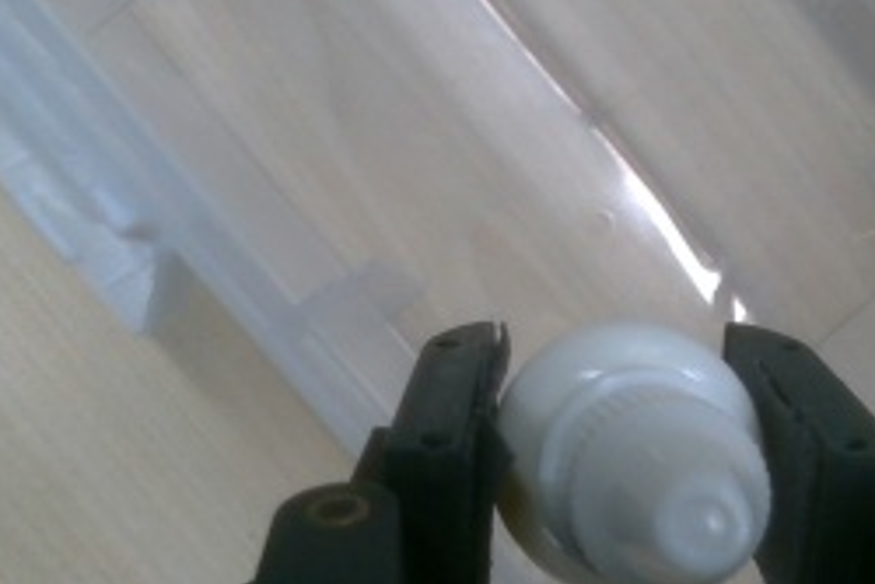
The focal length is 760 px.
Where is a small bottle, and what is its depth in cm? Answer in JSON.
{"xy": [638, 494], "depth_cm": 7.1}
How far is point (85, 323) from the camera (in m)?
0.228
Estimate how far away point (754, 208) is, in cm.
23.5
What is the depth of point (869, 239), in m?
0.237
